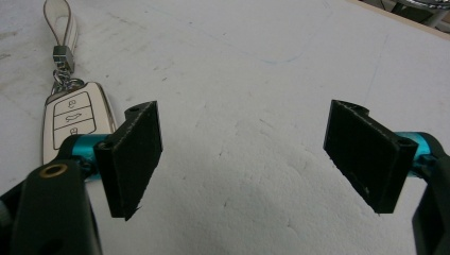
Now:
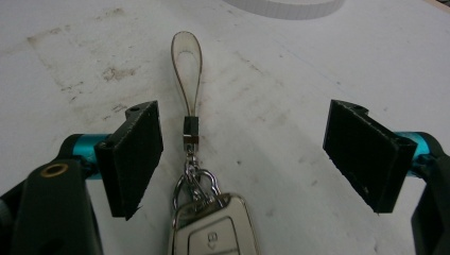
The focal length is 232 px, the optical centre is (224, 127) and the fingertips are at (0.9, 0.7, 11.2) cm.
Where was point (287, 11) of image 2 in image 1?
out of view
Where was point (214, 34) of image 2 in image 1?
[90, 3]
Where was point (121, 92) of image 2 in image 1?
[5, 47]
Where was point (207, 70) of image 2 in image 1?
[83, 26]
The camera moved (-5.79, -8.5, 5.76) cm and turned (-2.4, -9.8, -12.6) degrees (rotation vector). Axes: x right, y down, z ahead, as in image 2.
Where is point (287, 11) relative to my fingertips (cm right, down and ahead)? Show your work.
In image 1: out of view, so can't triangulate
Depth ≈ 21.2 cm
Right of the camera = (x - centre x) × depth / focal length = (287 - 224) × 21.2 / 232 = 5.8 cm
Down from the camera = (y - centre y) × depth / focal length = (11 - 127) × 21.2 / 232 = -10.6 cm
From the fingertips = (right, down, depth) - fingertips = (5.8, -10.6, 21.2) - (0.9, 0.7, 11.2) = (4.9, -11.3, 10.0) cm
Between the fingers? no
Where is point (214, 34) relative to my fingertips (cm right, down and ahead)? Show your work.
In image 1: (90, 3)
Lens distortion: small
Without the rotation = (90, 3) rotated by (2.4, 9.8, 12.6) degrees = (165, -22)
Parallax in y = -22 - 34 = -56 px
Pixels from centre = -22 - 127 = -149 px
Depth = (focal length × move down - pixels from centre × move ahead) / parallax = (232 × (-8.5) - (-149) × 5.76) / (-56) = (-1972 - (-858.24)) / (-56) = -1113.76 / (-56) = 19.9 cm
Right of the camera = (x - centre x) × depth / focal length = (214 - 224) × 19.9 / 232 = -0.9 cm
Down from the camera = (y - centre y) × depth / focal length = (34 - 127) × 19.9 / 232 = -8.0 cm
From the fingertips = (right, down, depth) - fingertips = (-0.9, -8.0, 19.9) - (0.9, 0.7, 11.2) = (-1.8, -8.7, 8.7) cm
Between the fingers? no
